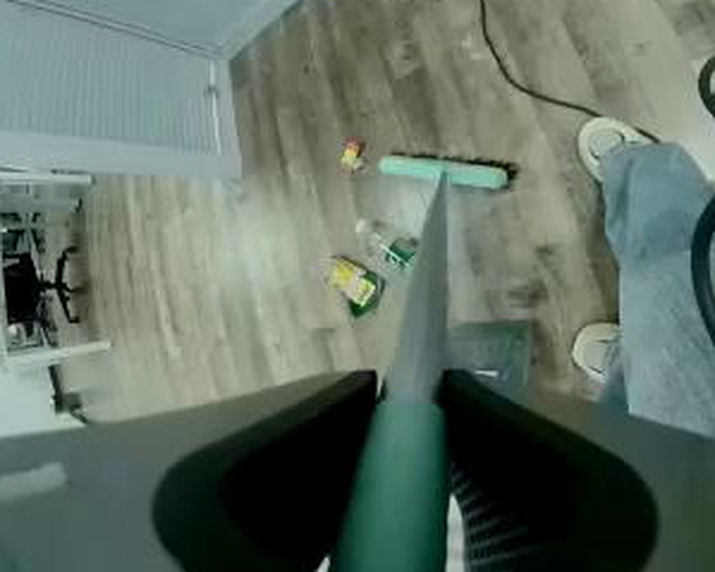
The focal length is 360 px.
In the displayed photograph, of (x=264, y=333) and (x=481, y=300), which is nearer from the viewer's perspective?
(x=481, y=300)

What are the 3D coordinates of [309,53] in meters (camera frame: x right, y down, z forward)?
(-0.167, -0.693, 0.959)

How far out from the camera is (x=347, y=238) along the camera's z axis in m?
0.968

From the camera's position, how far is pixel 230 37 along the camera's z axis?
3.682 feet

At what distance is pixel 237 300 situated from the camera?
133.4cm

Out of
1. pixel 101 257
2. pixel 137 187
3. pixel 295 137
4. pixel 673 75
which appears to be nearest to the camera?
pixel 673 75

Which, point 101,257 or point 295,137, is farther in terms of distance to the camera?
point 101,257

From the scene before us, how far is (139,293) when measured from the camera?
1.978m

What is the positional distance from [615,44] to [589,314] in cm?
54.4

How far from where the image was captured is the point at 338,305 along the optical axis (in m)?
1.028

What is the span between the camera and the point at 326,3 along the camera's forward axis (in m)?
0.893

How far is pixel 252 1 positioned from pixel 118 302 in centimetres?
206.1

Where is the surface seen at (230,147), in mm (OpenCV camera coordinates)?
(-460, -470, 1200)

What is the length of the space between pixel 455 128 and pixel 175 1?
984 millimetres

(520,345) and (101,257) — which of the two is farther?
(101,257)

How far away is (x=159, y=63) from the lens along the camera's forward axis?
3.348 ft

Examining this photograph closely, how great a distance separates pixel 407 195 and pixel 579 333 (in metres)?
0.489

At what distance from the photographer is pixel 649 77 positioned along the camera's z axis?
1.514 ft

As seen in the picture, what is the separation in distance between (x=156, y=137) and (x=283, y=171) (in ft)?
1.349

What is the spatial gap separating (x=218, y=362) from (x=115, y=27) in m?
1.273

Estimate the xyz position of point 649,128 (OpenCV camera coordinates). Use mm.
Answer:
(532, -268, 487)

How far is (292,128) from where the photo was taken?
1.039m

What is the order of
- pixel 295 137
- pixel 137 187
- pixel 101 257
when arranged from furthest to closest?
pixel 101 257
pixel 137 187
pixel 295 137
